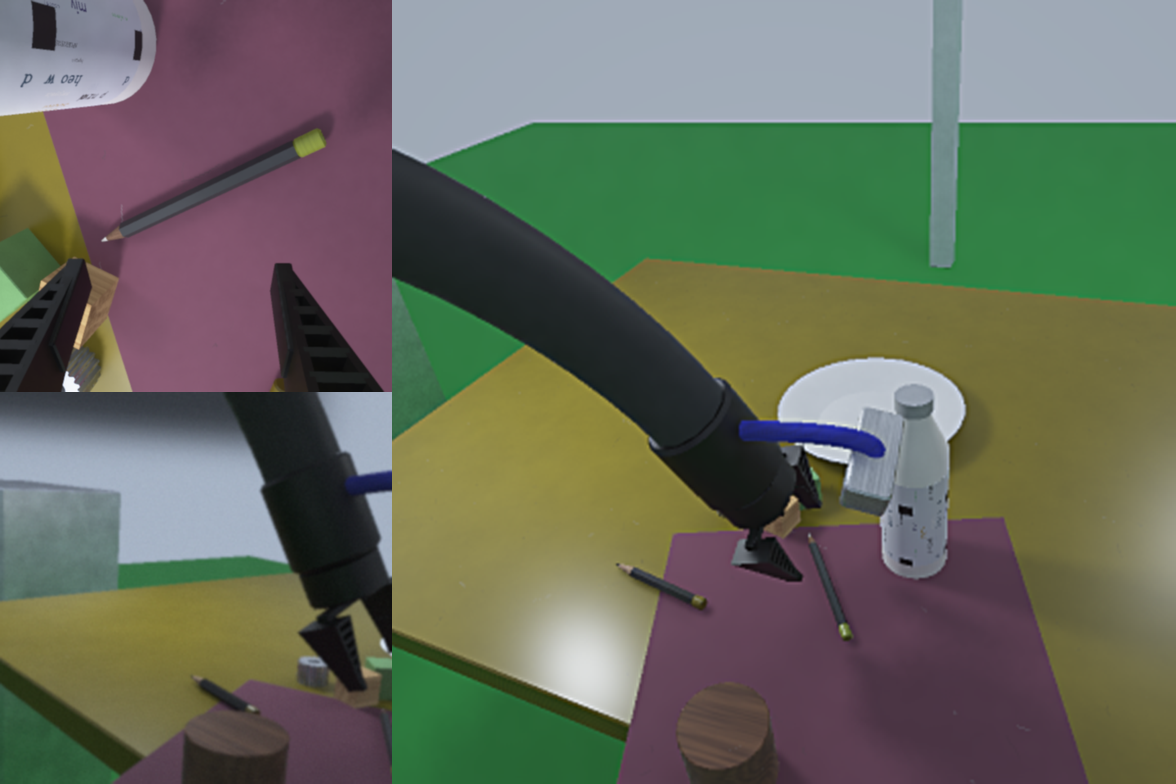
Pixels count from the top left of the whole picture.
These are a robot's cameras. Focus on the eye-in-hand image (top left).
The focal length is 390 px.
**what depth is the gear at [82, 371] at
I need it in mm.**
Roughly 227mm.

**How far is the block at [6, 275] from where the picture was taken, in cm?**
I'd say 19.8cm.

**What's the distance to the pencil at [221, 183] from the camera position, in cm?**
Its depth is about 17.7cm.

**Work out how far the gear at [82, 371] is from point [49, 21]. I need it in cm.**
Best guess: 19.2cm.

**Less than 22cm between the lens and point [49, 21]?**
Yes.

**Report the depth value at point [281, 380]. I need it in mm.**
About 202mm from the camera.

